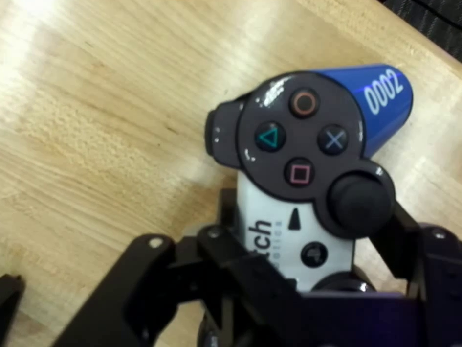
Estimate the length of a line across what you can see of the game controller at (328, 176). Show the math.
Real span ≈ 7.1 cm
Opposite edges: (292, 72), (354, 249)
Apparent span = √((354 − 292)² + (249 − 72)²) = 188 px
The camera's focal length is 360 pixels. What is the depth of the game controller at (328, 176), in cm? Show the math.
Distance from the camera = focal length × real span ÷ apparent span = 360 × 7.1 ÷ 188 = 13.6 cm
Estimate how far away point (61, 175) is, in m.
0.18
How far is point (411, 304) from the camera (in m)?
0.09
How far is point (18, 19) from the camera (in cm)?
17.6
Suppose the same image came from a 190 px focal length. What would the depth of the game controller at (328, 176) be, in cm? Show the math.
Distance from the camera = focal length × real span ÷ apparent span = 190 × 7.1 ÷ 188 = 7.2 cm
